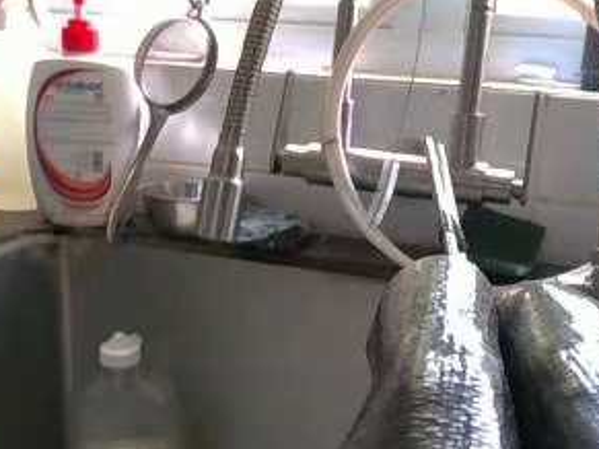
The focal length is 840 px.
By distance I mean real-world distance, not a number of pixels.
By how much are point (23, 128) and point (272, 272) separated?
0.808 feet

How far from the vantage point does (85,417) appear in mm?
612

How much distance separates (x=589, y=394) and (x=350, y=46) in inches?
21.20

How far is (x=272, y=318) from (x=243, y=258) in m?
0.050

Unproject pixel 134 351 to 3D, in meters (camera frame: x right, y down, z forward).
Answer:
(-0.117, 0.092, 0.602)

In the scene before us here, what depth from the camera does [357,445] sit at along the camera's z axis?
0.063 metres

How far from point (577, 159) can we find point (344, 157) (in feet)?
0.535

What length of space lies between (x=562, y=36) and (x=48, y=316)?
1.506 feet

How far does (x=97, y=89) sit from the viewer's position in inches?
25.91

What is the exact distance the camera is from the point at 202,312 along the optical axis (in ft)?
2.121

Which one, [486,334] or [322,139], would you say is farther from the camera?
[322,139]

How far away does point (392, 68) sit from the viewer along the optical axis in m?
0.616

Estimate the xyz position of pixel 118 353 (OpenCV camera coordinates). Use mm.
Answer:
(-128, 92, 598)

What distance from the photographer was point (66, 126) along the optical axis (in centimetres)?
66.5

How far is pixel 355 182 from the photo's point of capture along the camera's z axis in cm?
59.6

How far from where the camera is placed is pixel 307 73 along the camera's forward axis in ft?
2.068

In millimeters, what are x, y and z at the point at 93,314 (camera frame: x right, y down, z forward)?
(-165, 73, 679)

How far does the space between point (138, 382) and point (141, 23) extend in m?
0.284

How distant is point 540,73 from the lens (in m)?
0.639
